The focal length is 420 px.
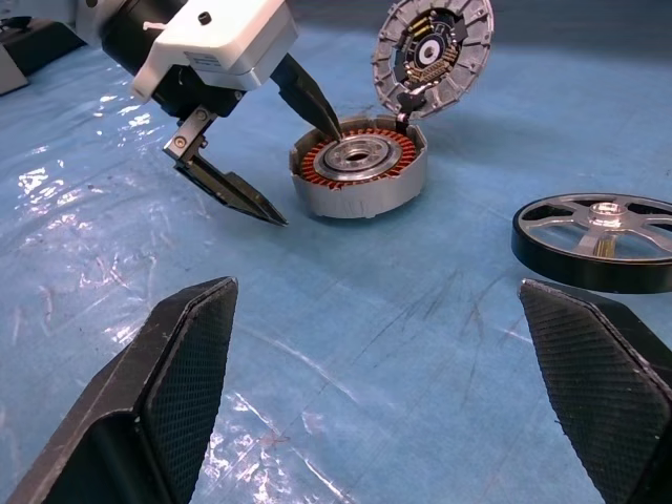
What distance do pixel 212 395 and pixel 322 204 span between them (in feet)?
0.615

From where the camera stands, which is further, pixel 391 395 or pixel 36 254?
pixel 36 254

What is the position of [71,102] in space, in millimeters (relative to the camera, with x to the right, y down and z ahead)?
(-358, -209, 568)

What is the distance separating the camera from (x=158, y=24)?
212mm

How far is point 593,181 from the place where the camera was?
263 millimetres

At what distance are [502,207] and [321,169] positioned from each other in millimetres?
117

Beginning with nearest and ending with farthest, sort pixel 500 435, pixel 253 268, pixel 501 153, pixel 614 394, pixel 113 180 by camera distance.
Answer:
pixel 614 394, pixel 500 435, pixel 253 268, pixel 501 153, pixel 113 180

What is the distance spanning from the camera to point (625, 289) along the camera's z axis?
0.180 metres

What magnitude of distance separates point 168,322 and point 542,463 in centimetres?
14.6

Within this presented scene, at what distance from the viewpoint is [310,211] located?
289 millimetres

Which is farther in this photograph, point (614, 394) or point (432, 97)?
point (432, 97)

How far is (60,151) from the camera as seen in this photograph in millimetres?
447

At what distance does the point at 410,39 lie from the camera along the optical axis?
29.6 centimetres

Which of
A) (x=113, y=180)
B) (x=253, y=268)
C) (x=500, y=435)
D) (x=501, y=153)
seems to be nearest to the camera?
(x=500, y=435)

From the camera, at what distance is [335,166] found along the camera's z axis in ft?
0.899

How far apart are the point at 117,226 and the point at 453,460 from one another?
0.931ft

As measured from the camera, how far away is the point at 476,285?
0.714 feet

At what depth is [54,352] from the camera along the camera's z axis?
23.2 cm

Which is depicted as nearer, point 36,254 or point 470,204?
point 470,204

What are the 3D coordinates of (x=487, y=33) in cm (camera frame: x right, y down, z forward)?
(9.6, -13.5, 25.2)

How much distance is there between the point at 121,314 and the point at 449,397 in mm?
190

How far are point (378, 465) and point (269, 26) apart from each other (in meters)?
0.183

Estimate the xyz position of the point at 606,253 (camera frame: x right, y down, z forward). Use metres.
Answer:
(0.126, 0.000, 0.189)
